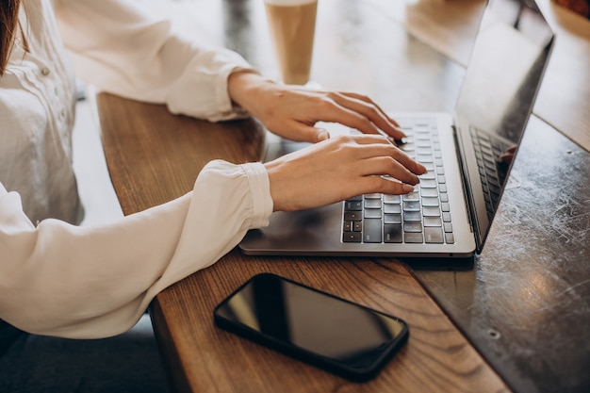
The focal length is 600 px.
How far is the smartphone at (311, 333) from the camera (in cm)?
54.1
